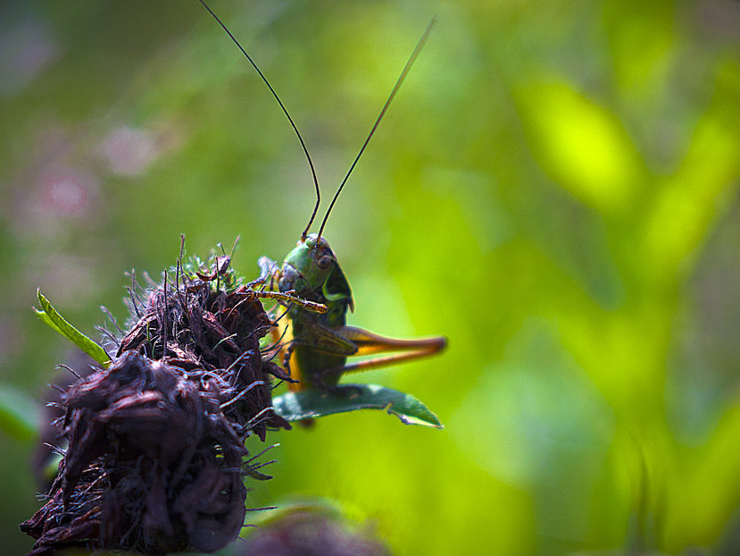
How far is the green leaf located at <354, 403> to the green grasshopper located at <326, 281>? Report lengths in cm. Round it.
2
Camera-to-green grasshopper range? Report lengths in cm. Round it.
8
